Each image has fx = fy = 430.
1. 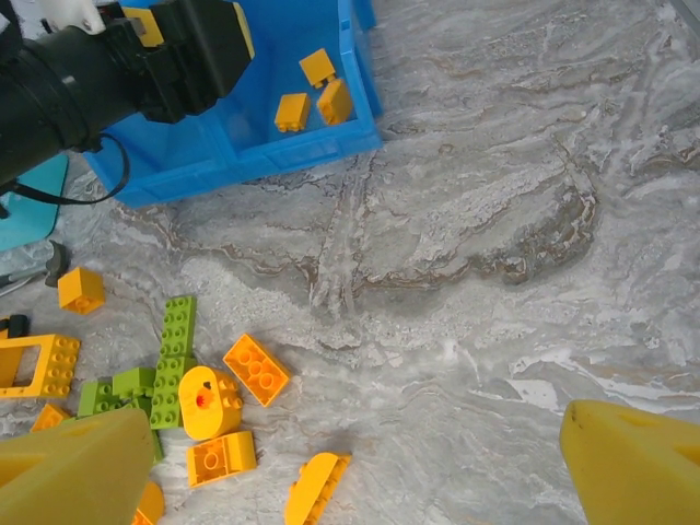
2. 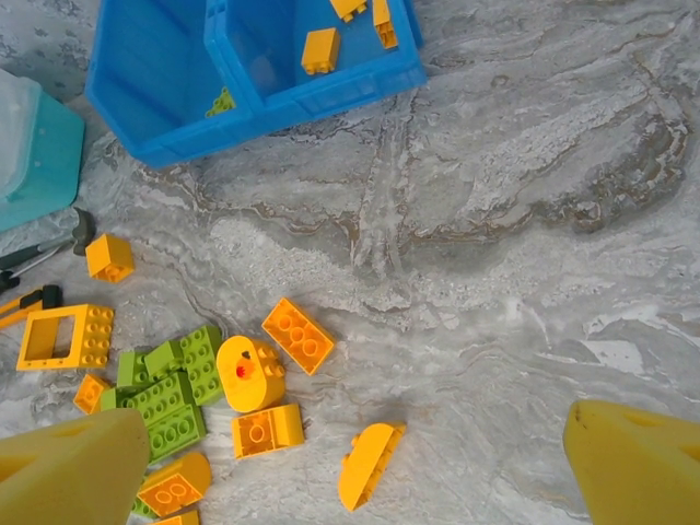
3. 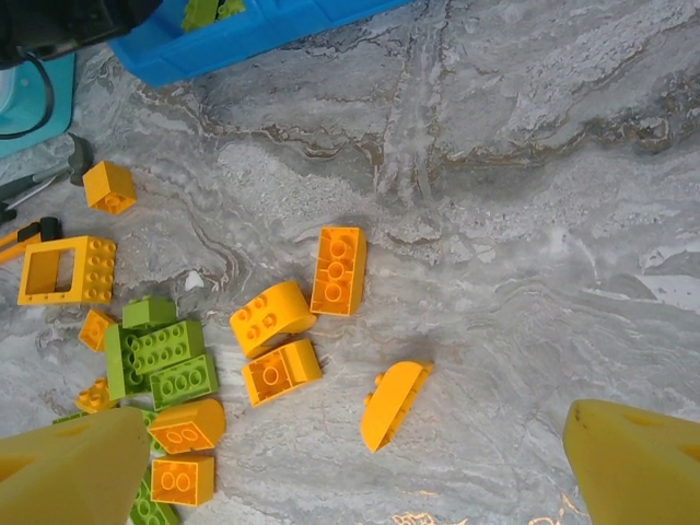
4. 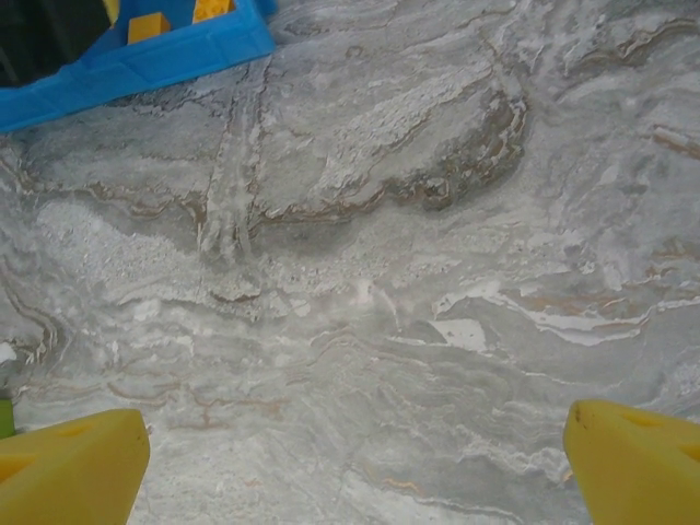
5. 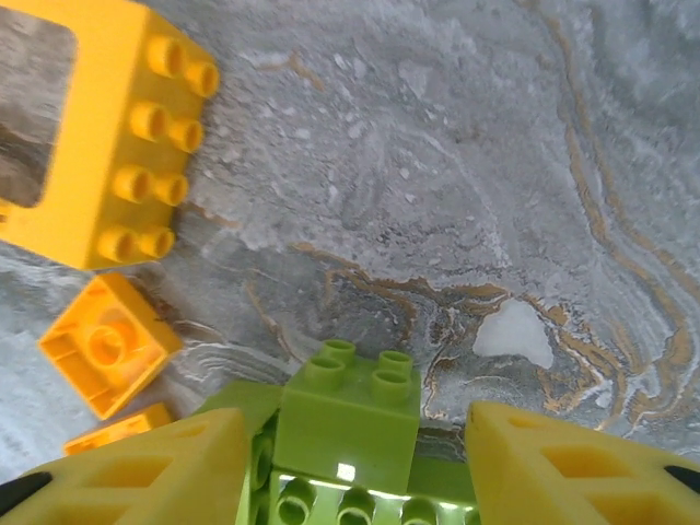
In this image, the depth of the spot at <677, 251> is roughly one hundred nine millimetres.
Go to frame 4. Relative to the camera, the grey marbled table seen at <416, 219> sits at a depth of two hundred ninety-seven millimetres.
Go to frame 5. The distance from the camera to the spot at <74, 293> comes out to one hundred forty millimetres.
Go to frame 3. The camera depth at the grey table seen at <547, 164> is two hundred eighty-six millimetres.
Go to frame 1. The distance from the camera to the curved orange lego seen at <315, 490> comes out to three hundred ten millimetres.
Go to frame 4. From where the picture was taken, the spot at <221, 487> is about two hundred eighty-three millimetres away.
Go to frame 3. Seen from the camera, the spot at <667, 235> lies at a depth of two hundred fifty-two millimetres.
